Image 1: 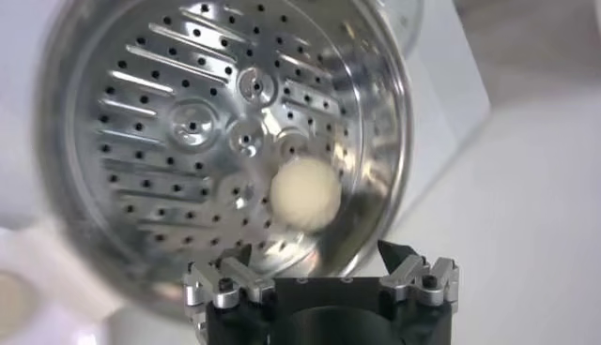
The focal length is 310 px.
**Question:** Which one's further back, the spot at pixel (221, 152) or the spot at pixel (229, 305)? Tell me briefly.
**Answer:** It would be the spot at pixel (221, 152).

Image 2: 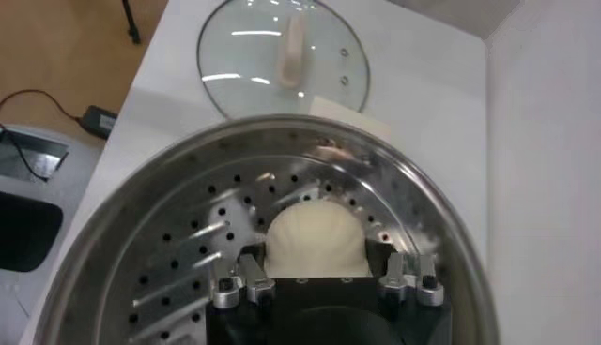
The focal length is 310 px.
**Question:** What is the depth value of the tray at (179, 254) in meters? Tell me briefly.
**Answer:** Maybe 0.256 m.

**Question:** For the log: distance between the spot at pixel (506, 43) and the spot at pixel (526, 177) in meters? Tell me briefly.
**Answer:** It's about 0.294 m.

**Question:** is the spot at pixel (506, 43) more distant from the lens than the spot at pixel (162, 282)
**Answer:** Yes.

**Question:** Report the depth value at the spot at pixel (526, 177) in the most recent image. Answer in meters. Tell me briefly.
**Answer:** I'd say 0.481 m.

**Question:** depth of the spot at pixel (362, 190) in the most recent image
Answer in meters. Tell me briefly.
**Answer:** 0.304 m or so.

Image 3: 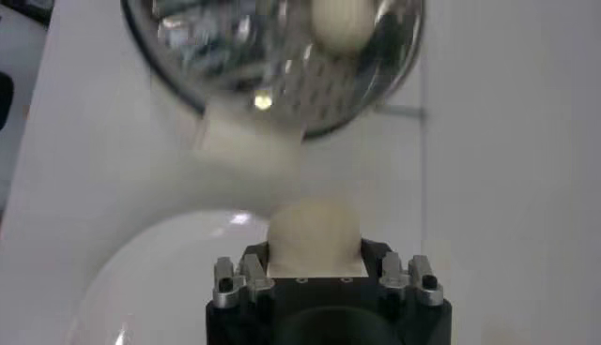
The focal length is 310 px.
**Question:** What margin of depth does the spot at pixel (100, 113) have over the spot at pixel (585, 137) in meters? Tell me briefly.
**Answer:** 0.053 m, approximately.

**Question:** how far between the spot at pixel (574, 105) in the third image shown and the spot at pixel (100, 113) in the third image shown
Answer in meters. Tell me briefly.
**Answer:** Somewhere around 0.591 m.

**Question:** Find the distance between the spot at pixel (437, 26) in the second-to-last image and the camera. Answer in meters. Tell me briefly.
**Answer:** The spot at pixel (437, 26) in the second-to-last image sits about 0.631 m away.

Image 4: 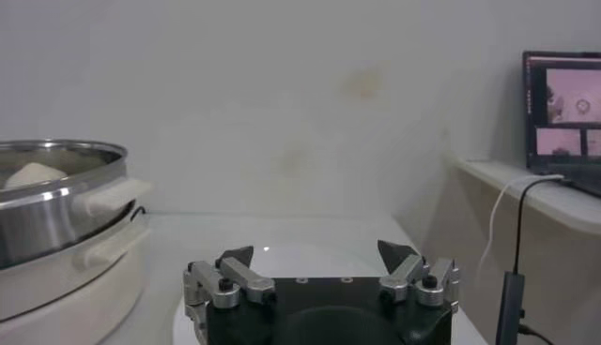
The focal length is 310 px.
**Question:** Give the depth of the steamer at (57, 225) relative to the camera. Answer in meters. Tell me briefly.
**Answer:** The steamer at (57, 225) sits about 0.313 m away.

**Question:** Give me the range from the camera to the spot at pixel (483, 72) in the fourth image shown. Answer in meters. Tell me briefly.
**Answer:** 0.689 m.

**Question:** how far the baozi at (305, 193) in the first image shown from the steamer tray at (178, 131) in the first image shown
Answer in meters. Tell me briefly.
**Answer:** Looks like 0.127 m.

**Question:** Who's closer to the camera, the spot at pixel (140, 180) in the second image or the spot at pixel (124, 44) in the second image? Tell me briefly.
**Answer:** The spot at pixel (140, 180) in the second image is closest.

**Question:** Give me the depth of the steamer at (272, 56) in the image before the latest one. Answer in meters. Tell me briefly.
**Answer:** It's about 0.352 m away.

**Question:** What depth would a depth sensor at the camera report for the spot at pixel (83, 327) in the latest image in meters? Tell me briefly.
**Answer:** I'd estimate 0.353 m.

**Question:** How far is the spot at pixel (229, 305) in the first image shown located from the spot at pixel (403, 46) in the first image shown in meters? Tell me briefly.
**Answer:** Approximately 0.581 m.

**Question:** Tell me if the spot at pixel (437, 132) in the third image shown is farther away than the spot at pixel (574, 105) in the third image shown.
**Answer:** Yes.

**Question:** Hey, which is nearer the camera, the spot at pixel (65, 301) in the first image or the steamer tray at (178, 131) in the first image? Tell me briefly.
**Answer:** The closer one is the spot at pixel (65, 301) in the first image.

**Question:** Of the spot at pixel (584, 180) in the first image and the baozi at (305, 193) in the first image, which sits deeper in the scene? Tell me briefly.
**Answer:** The spot at pixel (584, 180) in the first image.

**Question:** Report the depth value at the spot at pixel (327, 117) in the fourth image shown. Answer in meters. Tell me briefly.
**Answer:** Looks like 0.698 m.

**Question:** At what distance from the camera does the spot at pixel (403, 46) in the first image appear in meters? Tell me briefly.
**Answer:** Roughly 0.585 m from the viewpoint.

